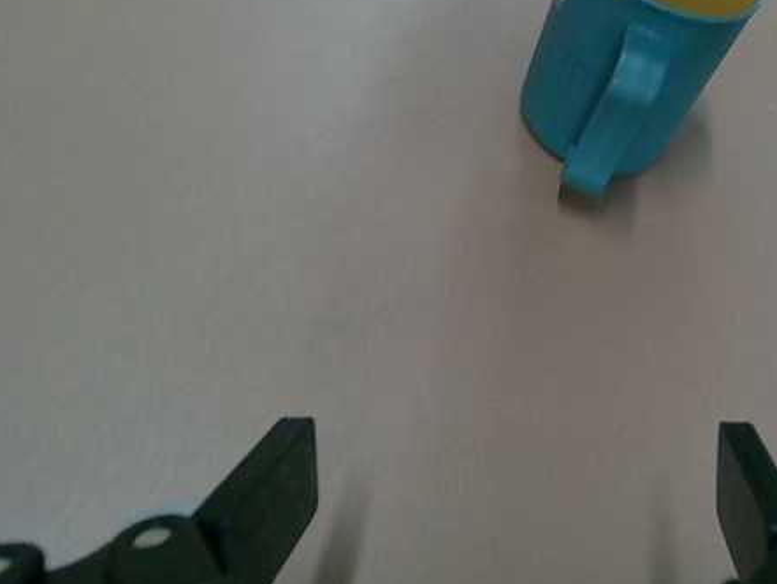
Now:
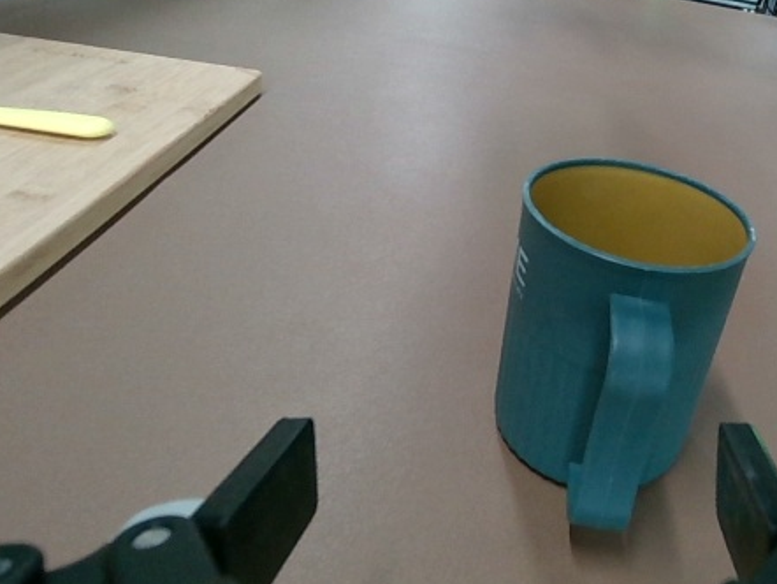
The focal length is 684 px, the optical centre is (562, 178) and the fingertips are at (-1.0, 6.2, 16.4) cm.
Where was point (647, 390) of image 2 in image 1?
[636, 100]
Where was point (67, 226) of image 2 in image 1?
out of view
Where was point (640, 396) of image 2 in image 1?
[630, 103]
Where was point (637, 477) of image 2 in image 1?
[615, 160]
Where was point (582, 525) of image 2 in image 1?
[569, 185]
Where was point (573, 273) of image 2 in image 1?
out of view
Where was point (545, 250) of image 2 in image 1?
out of view
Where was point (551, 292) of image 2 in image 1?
[583, 10]
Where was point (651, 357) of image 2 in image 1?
[646, 76]
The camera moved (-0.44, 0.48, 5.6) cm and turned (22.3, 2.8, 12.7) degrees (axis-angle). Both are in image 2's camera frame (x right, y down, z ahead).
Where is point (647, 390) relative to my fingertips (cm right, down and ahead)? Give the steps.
Match in image 1: (636, 100)
Lens distortion: small
Without the rotation = (636, 100) rotated by (-22.3, -2.8, -12.7) degrees = (615, 358)
Shift in x = 615 − 647 = -32 px
Pixels from centre = 615 − 562 = 53 px
Depth = (focal length × move right − pixels from centre × move ahead) / shift = (684 × (-0.44) − 53 × 5.6) / (-32) = (-300.96 − 296.8) / (-32) = -597.76 / (-32) = 18.7 cm
Right of the camera = (x − centre x) × depth / focal length = (647 − 562) × 18.7 / 684 = 2.3 cm
Down from the camera = (y − centre y) × depth / focal length = (390 − 178) × 18.7 / 684 = 5.8 cm
Offset = (right, down, depth) − fingertips = (2.3, 5.8, 18.7) − (-1.0, 6.2, 16.4) = (3.3, -0.4, 2.3) cm
Between the fingers? no
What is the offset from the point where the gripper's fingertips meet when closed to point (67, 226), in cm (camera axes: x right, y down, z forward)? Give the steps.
Match in image 1: out of view, so can't triangulate
Depth ≈ 30.0 cm
Right of the camera ≈ -22.0 cm
Down from the camera ≈ 2.1 cm
Offset = (right, down, depth) − fingertips = (-22.0, 2.1, 30.0) − (-1.0, 6.2, 16.4) = (-21.0, -4.1, 13.6) cm
Between the fingers? no
